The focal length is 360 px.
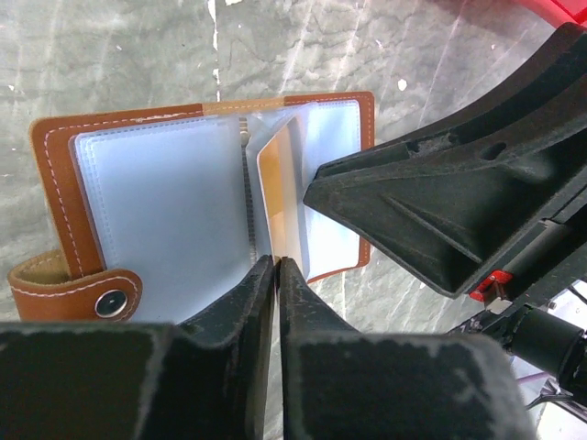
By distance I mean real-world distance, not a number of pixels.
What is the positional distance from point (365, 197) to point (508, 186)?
0.054 metres

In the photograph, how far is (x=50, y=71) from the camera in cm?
11.5

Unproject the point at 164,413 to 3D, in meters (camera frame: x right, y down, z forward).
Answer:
(-0.011, 0.017, 0.031)

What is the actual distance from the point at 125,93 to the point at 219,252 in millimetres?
76

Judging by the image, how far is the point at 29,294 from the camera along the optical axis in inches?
4.36

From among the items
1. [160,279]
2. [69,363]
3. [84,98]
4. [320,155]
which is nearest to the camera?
[69,363]

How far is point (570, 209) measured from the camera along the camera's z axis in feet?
0.389

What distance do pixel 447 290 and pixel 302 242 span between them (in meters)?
0.075

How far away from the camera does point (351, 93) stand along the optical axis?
0.187 metres

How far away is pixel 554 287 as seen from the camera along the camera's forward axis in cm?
13.3

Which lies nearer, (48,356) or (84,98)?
(48,356)

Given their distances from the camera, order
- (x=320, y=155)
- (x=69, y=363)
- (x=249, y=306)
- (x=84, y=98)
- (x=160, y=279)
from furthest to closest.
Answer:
(x=320, y=155) > (x=160, y=279) > (x=84, y=98) > (x=249, y=306) > (x=69, y=363)

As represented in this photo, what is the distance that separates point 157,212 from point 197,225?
19 mm

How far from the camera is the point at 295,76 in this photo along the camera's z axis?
16.7 cm

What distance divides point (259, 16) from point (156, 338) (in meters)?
0.151

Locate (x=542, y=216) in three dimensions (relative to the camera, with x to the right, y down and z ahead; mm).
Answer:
(86, -2, 122)

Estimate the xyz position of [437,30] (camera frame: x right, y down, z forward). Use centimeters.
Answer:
(8.7, -11.5, 21.3)

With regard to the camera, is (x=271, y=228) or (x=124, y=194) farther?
(x=271, y=228)

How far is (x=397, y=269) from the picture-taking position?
264 mm

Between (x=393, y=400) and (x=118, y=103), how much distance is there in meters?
0.134

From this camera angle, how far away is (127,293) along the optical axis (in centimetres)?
12.9

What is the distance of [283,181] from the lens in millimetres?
163

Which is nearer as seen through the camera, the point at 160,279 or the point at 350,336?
the point at 350,336
